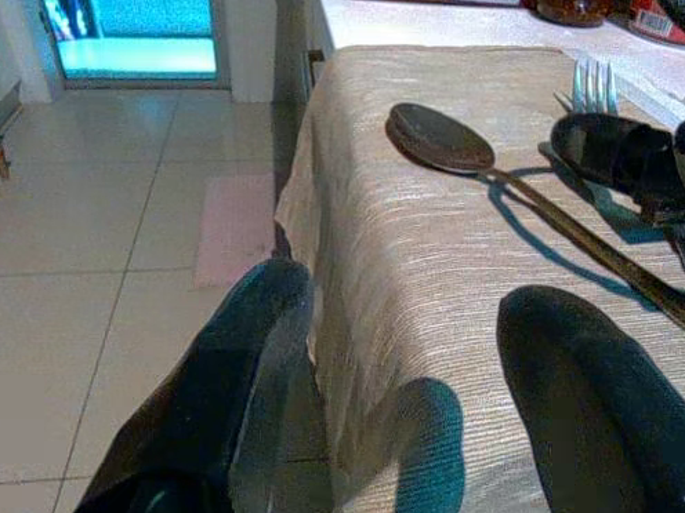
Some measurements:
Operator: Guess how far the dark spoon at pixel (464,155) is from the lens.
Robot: I'd estimate 26.2 cm.
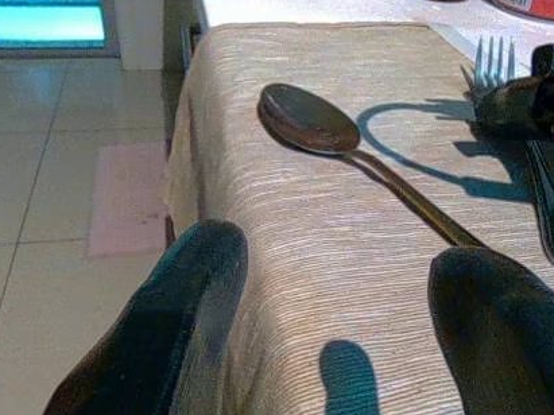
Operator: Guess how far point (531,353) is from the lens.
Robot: I'd estimate 6.7 cm.
